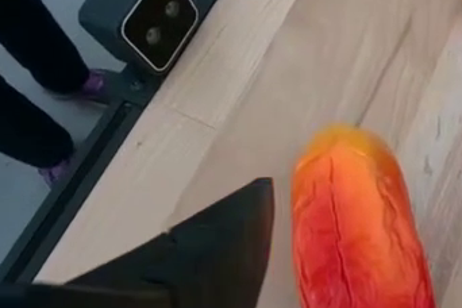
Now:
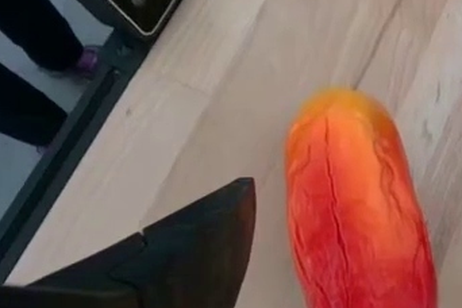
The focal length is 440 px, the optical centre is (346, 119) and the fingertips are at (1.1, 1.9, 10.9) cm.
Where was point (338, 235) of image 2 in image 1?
[342, 271]
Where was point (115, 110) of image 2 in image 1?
[126, 141]
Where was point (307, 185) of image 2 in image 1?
[312, 221]
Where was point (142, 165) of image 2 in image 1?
[152, 195]
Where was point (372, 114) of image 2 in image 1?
[374, 151]
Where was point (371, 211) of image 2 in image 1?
[374, 247]
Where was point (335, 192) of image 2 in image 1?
[339, 228]
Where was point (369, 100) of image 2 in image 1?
[372, 138]
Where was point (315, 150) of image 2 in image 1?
[320, 187]
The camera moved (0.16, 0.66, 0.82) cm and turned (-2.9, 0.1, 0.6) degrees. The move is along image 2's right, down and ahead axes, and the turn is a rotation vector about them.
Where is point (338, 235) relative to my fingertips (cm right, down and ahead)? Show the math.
In image 1: (342, 271)
Lens distortion: small
Corrected for the turn = (342, 271) rotated by (2.9, -0.1, -0.6) degrees = (343, 247)
Shift in y = 247 − 235 = 12 px
Pixels from centre = 247 − 119 = 128 px
Depth = (focal length × move down − pixels from centre × move ahead) ÷ shift = (440 × 0.66 − 128 × 0.82) ÷ 12 = (290.4 − 104.96) ÷ 12 = 185.44 ÷ 12 = 15.5 cm
Right of the camera = (x − centre x) × depth ÷ focal length = (338 − 346) × 15.5 ÷ 440 = -0.3 cm
Down from the camera = (y − centre y) × depth ÷ focal length = (235 − 119) × 15.5 ÷ 440 = 4.1 cm
From the fingertips = (right, down, depth) − fingertips = (-0.3, 4.1, 15.5) − (1.1, 1.9, 10.9) = (-1.4, 2.2, 4.6) cm
Would closing now pinch that exact spot? no
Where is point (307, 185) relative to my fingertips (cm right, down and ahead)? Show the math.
In image 1: (312, 221)
Lens distortion: small
Corrected for the turn = (312, 221) rotated by (2.9, -0.1, -0.6) degrees = (313, 198)
Shift in y = 198 − 185 = 13 px
Pixels from centre = 198 − 119 = 79 px
Depth = (focal length × move down − pixels from centre × move ahead) ÷ shift = (440 × 0.66 − 79 × 0.82) ÷ 13 = (290.4 − 64.78) ÷ 13 = 225.62 ÷ 13 = 17.4 cm
Right of the camera = (x − centre x) × depth ÷ focal length = (307 − 346) × 17.4 ÷ 440 = -1.5 cm
Down from the camera = (y − centre y) × depth ÷ focal length = (185 − 119) × 17.4 ÷ 440 = 2.6 cm
From the fingertips = (right, down, depth) − fingertips = (-1.5, 2.6, 17.4) − (1.1, 1.9, 10.9) = (-2.6, 0.7, 6.5) cm
Would closing now pinch that exact spot? no
